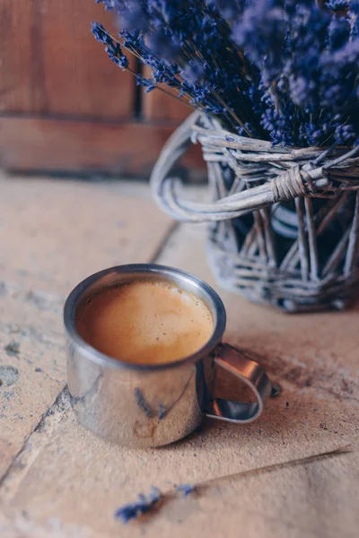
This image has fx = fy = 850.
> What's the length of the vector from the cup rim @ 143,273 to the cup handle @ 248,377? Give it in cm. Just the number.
8.3
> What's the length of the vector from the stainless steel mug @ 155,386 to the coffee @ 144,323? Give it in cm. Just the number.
4.6
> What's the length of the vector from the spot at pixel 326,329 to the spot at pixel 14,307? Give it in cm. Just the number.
17.5
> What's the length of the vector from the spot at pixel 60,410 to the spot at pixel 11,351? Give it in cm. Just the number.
5.0
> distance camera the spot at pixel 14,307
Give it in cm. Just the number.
48.1
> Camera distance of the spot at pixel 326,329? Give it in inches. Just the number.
18.6
